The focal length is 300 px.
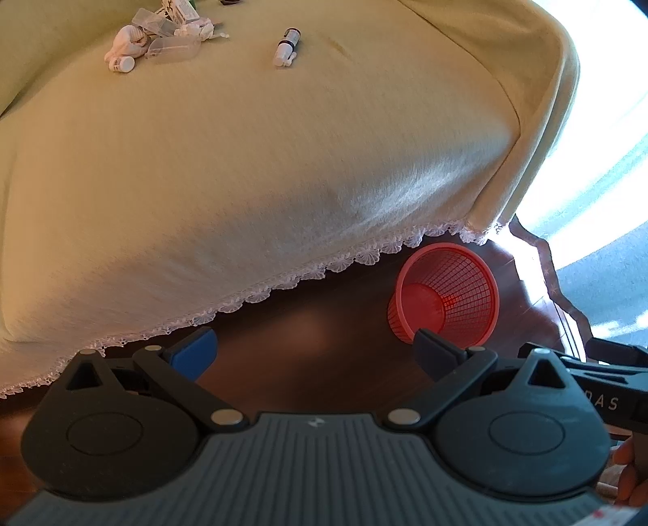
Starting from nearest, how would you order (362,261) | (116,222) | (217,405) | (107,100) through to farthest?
(217,405) < (116,222) < (107,100) < (362,261)

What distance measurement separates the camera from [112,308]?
349mm

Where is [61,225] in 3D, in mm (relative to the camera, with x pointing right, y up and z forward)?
(-318, 40, 269)

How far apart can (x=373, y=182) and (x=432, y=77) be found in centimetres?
21.0

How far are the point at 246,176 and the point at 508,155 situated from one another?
41.5 cm

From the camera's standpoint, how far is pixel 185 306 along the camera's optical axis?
1.474 ft

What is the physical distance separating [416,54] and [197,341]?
50.2 cm

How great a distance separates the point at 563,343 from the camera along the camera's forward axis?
0.612 m

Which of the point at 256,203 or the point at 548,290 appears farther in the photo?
the point at 548,290

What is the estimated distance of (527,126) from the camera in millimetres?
363

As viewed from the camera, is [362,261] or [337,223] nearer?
[337,223]

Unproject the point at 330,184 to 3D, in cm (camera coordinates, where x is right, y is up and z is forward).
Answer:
(1.5, 8.4, 33.5)

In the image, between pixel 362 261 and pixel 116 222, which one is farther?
pixel 362 261

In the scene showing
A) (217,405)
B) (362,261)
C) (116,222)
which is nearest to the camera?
(217,405)

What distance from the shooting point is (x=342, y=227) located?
0.422 metres

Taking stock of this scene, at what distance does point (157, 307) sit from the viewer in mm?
407

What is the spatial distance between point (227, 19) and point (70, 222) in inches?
17.40

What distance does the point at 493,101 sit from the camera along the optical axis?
0.370 metres

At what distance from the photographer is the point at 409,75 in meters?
0.364

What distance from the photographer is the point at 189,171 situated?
29.7 centimetres

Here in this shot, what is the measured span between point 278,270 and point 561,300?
68.8 centimetres

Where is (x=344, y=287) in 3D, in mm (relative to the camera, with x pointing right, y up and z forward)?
(57, -64, 633)

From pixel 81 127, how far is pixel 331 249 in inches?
17.91
